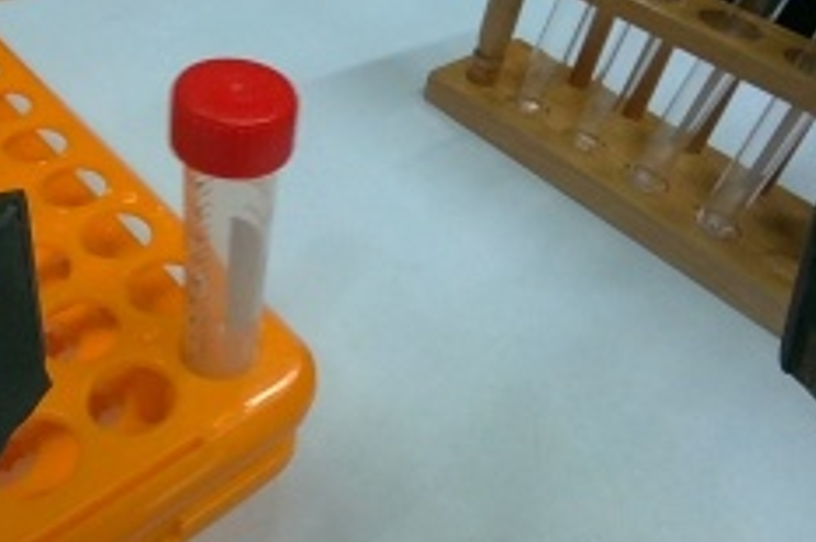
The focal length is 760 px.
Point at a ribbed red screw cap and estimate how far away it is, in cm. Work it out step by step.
Location: (232, 99)
Edge pixels: (173, 118), (295, 118)
Apparent size = 295 − 173 = 122 px
Actual size ≈ 2.0 cm
Depth = focal length × actual size / apparent size = 760 × 2.0 / 122 = 12.5 cm
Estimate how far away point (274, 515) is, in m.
0.193
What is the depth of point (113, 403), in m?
0.165
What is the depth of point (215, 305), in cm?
15.0
